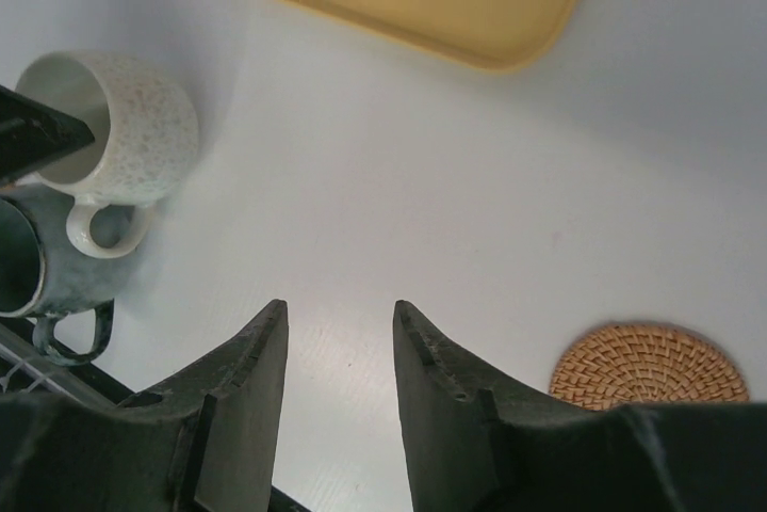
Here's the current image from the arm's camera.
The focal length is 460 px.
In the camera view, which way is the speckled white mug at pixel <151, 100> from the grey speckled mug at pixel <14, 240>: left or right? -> right
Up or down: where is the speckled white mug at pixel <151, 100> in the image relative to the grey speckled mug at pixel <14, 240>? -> up
